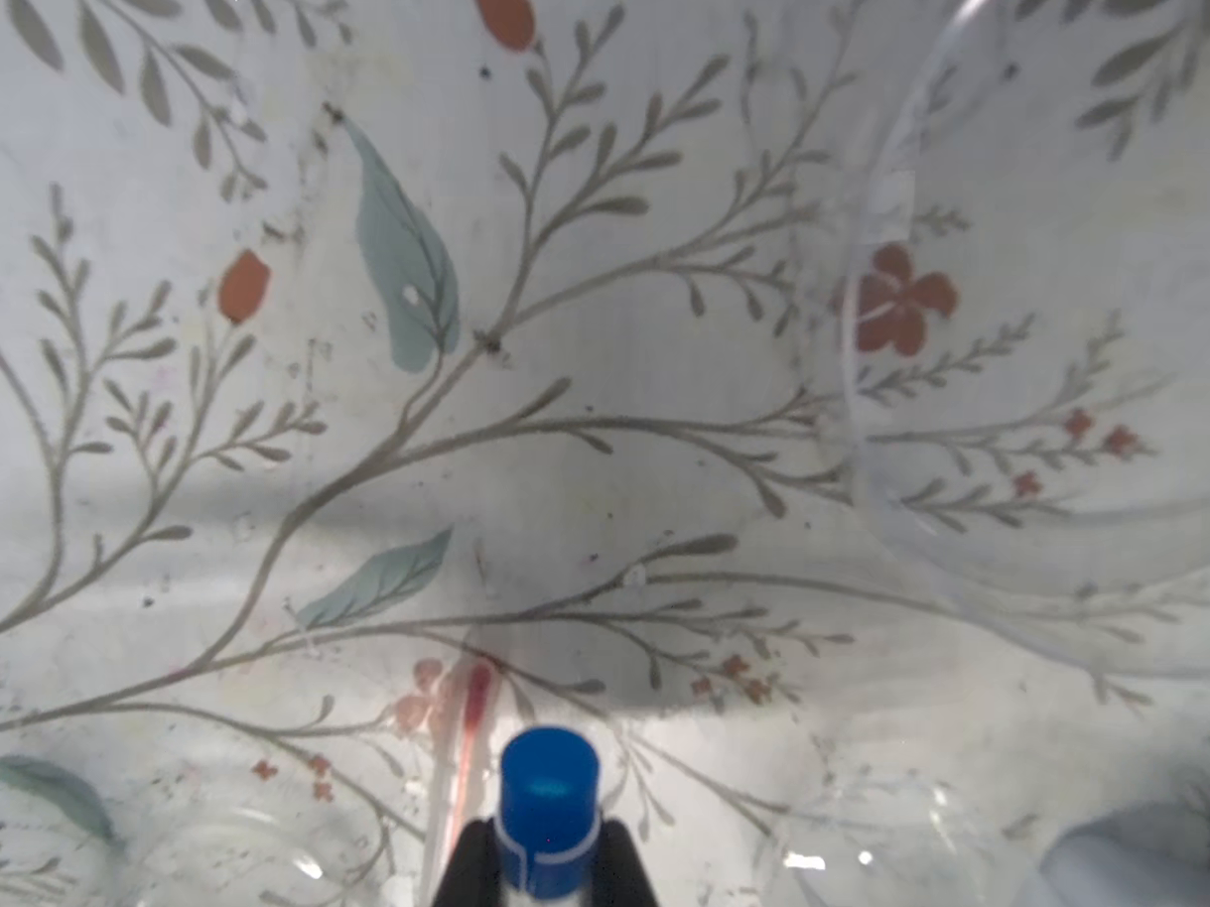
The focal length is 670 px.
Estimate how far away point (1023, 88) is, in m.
0.086
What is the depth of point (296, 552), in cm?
10.7
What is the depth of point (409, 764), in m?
0.116
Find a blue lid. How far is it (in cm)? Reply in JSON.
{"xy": [552, 769], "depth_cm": 8.3}
